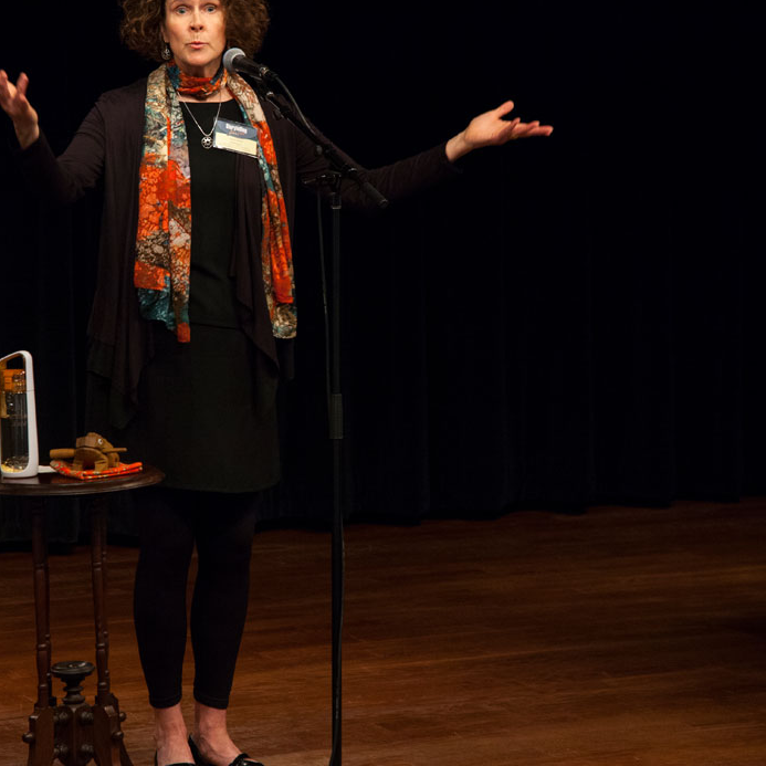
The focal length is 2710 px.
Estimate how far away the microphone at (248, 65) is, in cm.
457.0
